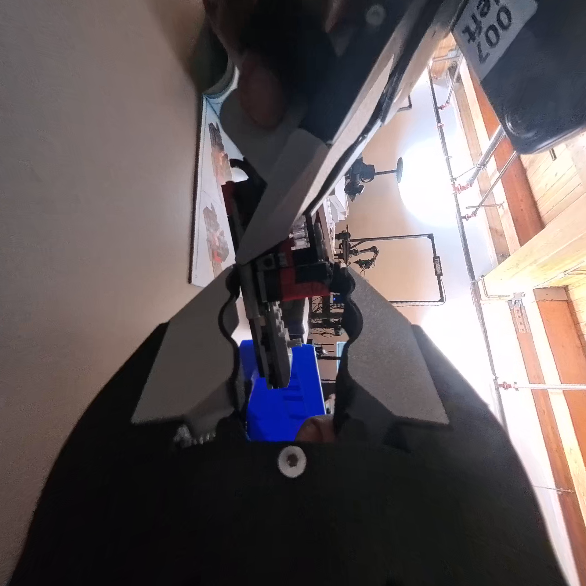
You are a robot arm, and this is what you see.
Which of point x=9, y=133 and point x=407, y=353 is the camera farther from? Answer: point x=9, y=133
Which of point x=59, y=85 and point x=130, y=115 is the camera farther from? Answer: point x=130, y=115
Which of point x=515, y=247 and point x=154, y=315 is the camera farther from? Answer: point x=515, y=247
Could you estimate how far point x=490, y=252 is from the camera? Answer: 147.4in
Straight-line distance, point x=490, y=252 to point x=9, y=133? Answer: 190.4in
